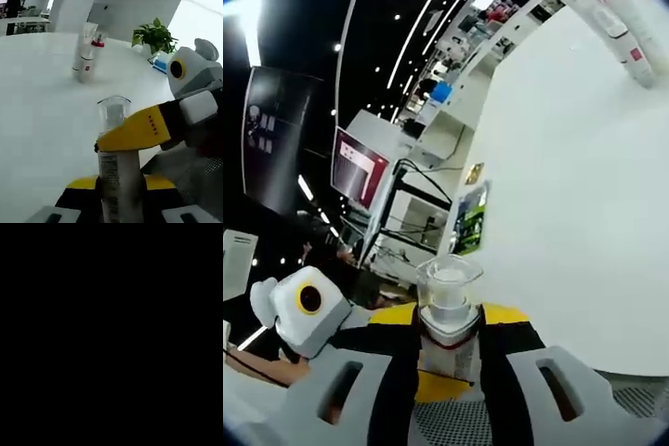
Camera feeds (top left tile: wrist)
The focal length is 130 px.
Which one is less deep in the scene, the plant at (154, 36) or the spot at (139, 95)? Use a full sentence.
Weighing the plant at (154, 36) against the spot at (139, 95) for camera distance, the nearer is the spot at (139, 95).
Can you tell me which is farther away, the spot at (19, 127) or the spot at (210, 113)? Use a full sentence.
Comparing the spot at (19, 127) with the spot at (210, 113), the object at greater depth is the spot at (19, 127).
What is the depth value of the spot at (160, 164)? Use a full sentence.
The spot at (160, 164) has a depth from the camera of 0.244 m.
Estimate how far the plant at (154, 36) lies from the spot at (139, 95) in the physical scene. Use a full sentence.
The direct distance between the spot at (139, 95) and the plant at (154, 36) works out to 0.771 m.
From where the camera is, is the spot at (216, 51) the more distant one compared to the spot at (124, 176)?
yes
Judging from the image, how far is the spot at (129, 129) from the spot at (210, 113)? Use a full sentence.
In the real scene, the spot at (129, 129) and the spot at (210, 113) are separated by 0.070 m, point to point.
